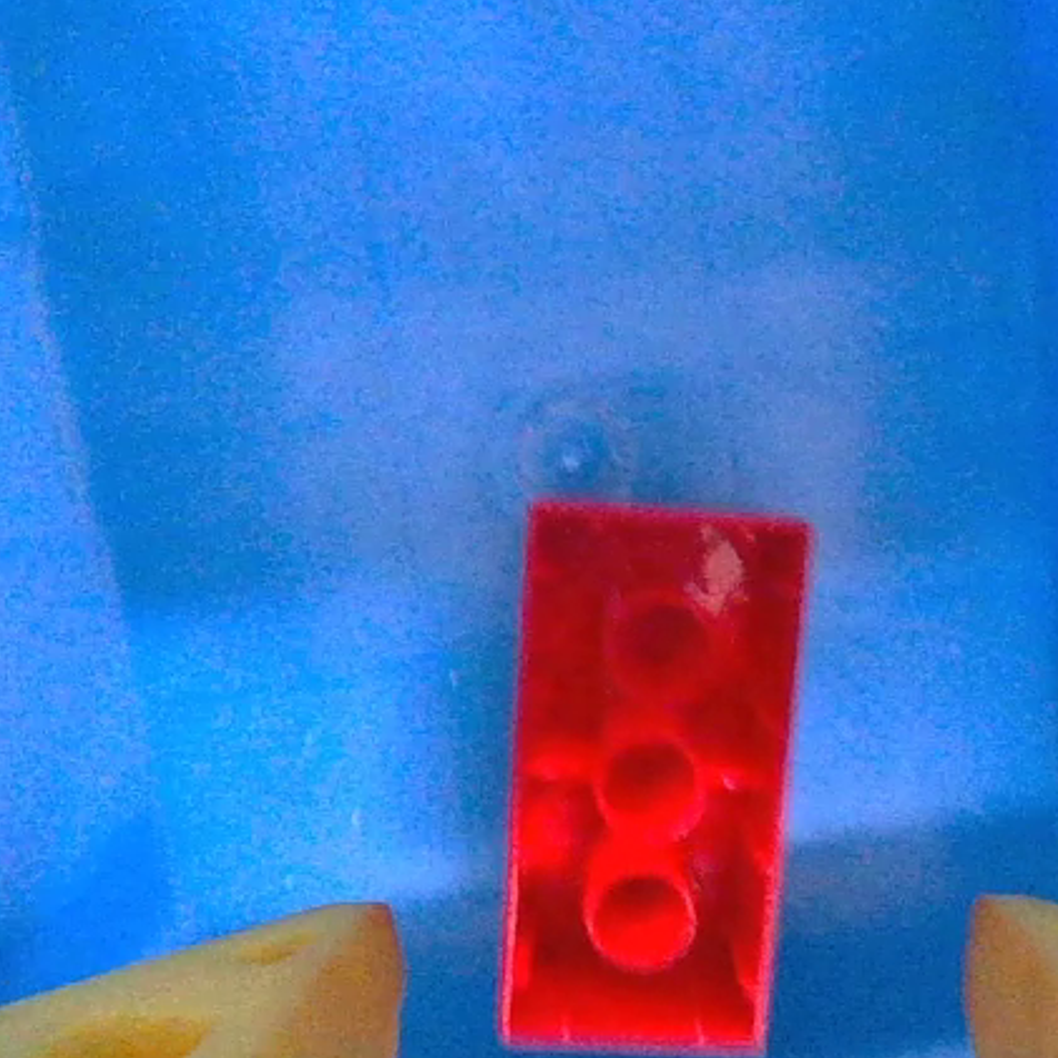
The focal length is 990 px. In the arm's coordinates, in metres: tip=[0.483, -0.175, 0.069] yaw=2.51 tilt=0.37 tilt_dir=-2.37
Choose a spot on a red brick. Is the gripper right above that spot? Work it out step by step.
Red brick: at (654, 772)
Spot straight below the gripper: (666, 856)
Gap right in the image ≈ -0.001 m
Gap up in the image ≈ 0.010 m
Image right, in the arm's axes = (cos(yaw), sin(yaw)) = (cos(2.51), sin(2.51)) = (-0.807, 0.590)
Image up, in the arm's axes = (-sin(yaw), cos(yaw)) = (-0.590, -0.807)
Move = gap right * image right + gap up * image up = -0.001 * (-0.807, 0.590) + 0.010 * (-0.590, -0.807) = (-0.005, -0.009) m
Target = tip + move = (0.483, -0.175) + (-0.005, -0.009) = (0.478, -0.184) m
Distance to move = sqrt((-0.005)^2 + (-0.009)^2) = 0.010 m
Lined up (within 0.02 m)? 0.010 < 0.02, so yes
